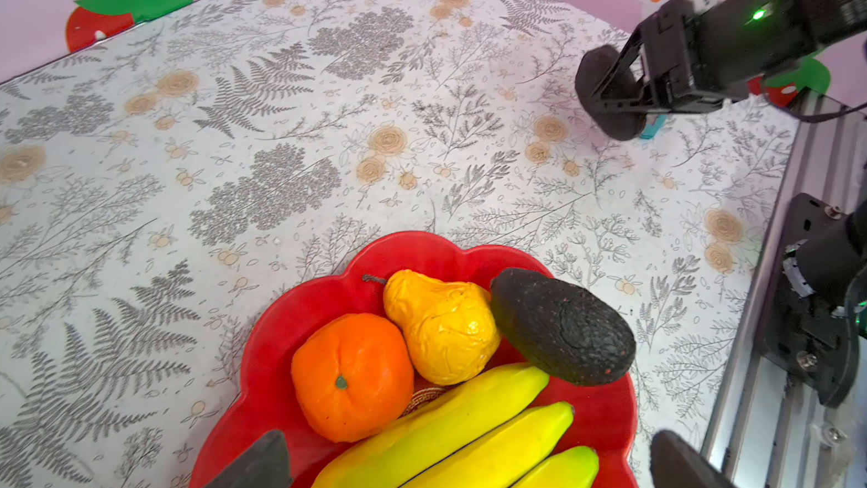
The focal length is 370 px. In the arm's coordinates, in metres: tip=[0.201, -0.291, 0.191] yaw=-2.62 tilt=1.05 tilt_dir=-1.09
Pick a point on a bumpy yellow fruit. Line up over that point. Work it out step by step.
Bumpy yellow fruit: at (446, 327)
Where the gripper would land: (456, 474)
Gap right in the picture: about -0.008 m
Gap up in the picture: about 0.070 m
Picture right, in the arm's axes = (cos(yaw), sin(yaw)) = (cos(-2.62), sin(-2.62)) = (-0.867, -0.498)
Picture up, in the arm's axes = (-sin(yaw), cos(yaw)) = (0.498, -0.867)
Move = gap right * picture right + gap up * picture up = -0.008 * (-0.867, -0.498) + 0.070 * (0.498, -0.867) = (0.042, -0.057) m
Goal = tip + move = (0.201, -0.291) + (0.042, -0.057) = (0.243, -0.348) m
Length of the move = sqrt(0.042^2 + (-0.057)^2) = 0.071 m
Already lined up (within 0.02 m)? 0.071 >= 0.02, so no
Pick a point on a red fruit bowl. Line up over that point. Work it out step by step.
Red fruit bowl: at (279, 327)
Where the gripper would land: (456, 474)
Gap right in the picture: about -0.115 m
Gap up in the picture: about 0.077 m
Picture right, in the arm's axes = (cos(yaw), sin(yaw)) = (cos(-2.62), sin(-2.62)) = (-0.867, -0.498)
Picture up, in the arm's axes = (-sin(yaw), cos(yaw)) = (0.498, -0.867)
Move = gap right * picture right + gap up * picture up = -0.115 * (-0.867, -0.498) + 0.077 * (0.498, -0.867) = (0.138, -0.009) m
Goal = tip + move = (0.201, -0.291) + (0.138, -0.009) = (0.339, -0.300) m
Length of the move = sqrt(0.138^2 + (-0.009)^2) = 0.138 m
Already lined up (within 0.02 m)? 0.138 >= 0.02, so no
